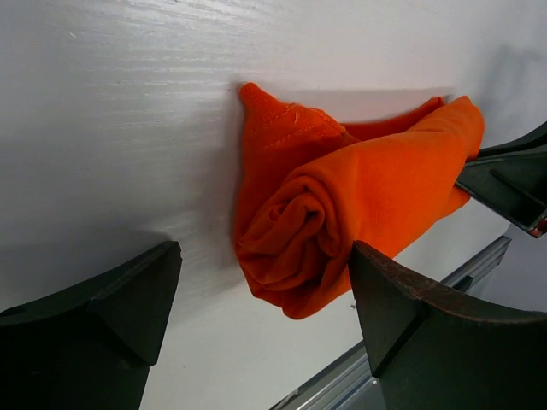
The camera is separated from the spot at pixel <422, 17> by 21.0 cm.
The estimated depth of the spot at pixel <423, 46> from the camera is 22.3 cm.
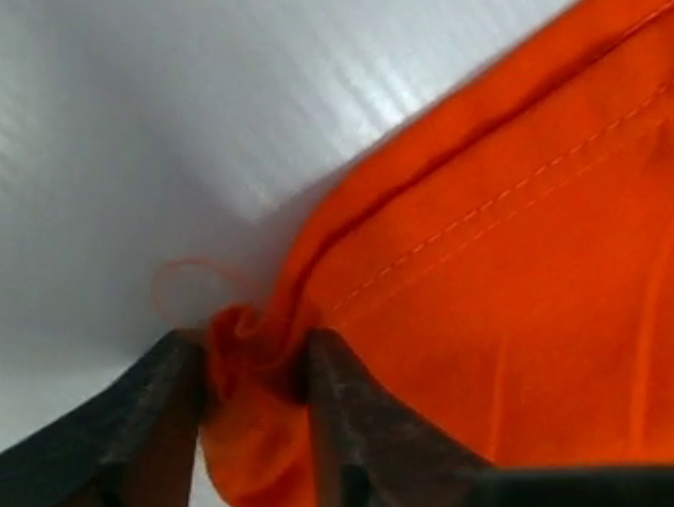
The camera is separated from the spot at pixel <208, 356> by 14.4 cm.
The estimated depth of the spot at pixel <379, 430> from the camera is 9.3 cm.
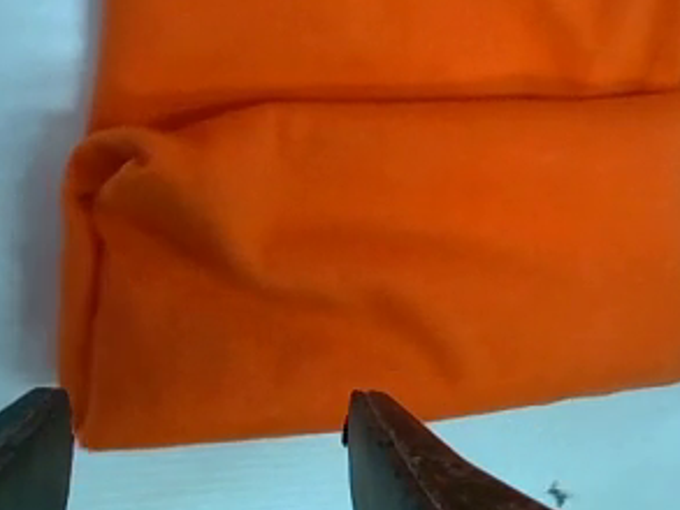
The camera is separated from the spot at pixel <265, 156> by 17.2 cm.
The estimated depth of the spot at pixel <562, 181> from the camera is 21.5 cm.
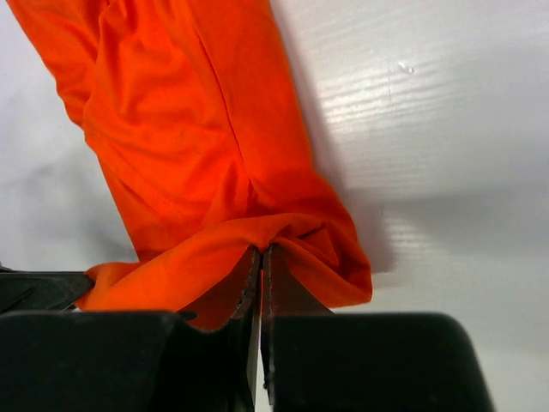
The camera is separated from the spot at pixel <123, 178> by 27.7 cm.
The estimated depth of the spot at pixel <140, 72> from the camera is 22.3 cm.
